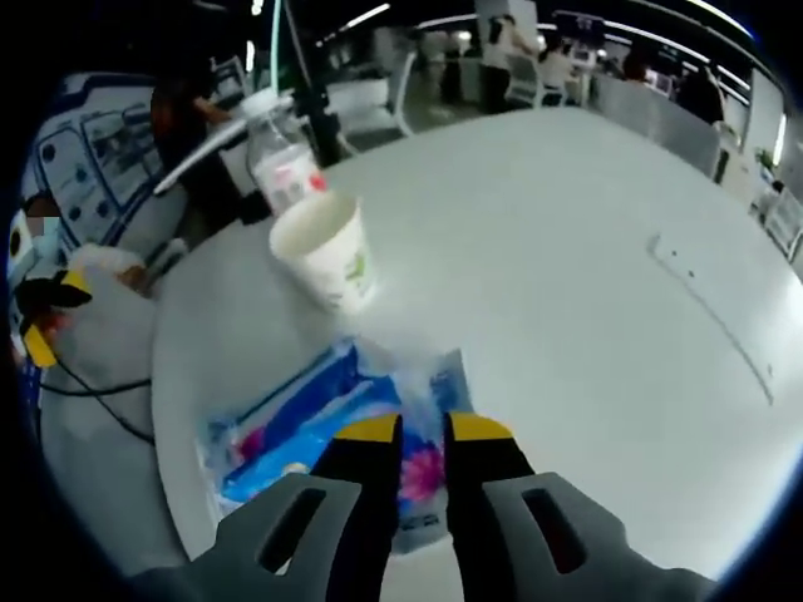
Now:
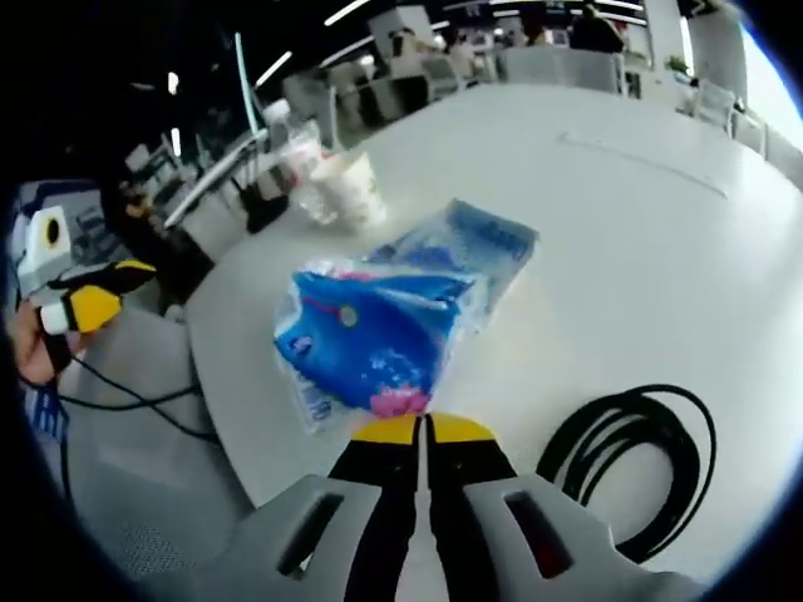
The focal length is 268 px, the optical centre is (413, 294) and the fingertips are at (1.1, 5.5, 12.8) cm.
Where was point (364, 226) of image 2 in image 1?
[338, 312]
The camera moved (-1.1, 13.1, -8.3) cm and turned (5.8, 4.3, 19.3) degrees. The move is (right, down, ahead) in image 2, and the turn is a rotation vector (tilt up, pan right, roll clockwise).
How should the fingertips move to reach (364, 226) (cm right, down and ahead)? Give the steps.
Same point in image 1: (338, 312)
Lens distortion: small
Corrected for the turn = (338, 312) rotated by (-5.8, -4.3, -19.3) degrees = (330, 368)
Disparity in y = 368 - 226 = 142 px
Pixels from centre = 368 - 294 = 74 px
Depth = (focal length * move down - pixels from centre * move ahead) / disparity = (268 * 13.1 - 74 * (-8.3)) / 142 = (3510.8 - (-614.2)) / 142 = 4125 / 142 = 29.0 cm
Right of the camera ≈ -5.5 cm
Down from the camera ≈ -7.7 cm
Offset = (right, down, depth) - fingertips = (-5.5, -7.7, 29.0) - (1.1, 5.5, 12.8) = (-6.6, -13.2, 16.2) cm
Between the fingers? no
